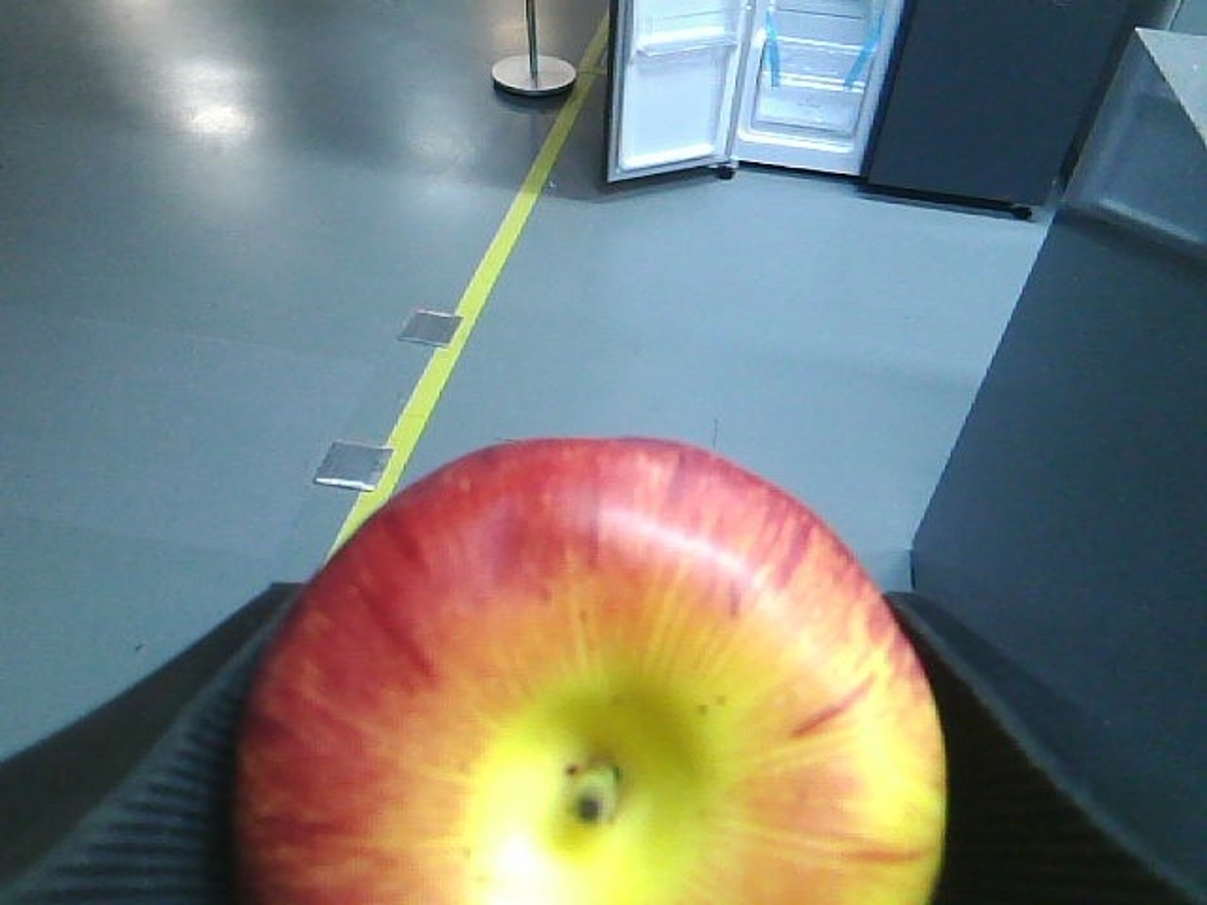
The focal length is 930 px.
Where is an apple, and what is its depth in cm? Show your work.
Pixel: (587, 698)
Opposite edges: (257, 672), (923, 672)
Apparent size = 923 - 257 = 666 px
Physical size: about 6.7 cm
Depth = focal length * physical size / apparent size = 930 * 6.7 / 666 = 9.4 cm
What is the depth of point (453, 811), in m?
0.09
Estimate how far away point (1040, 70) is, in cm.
229.1
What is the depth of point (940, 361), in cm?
205.8
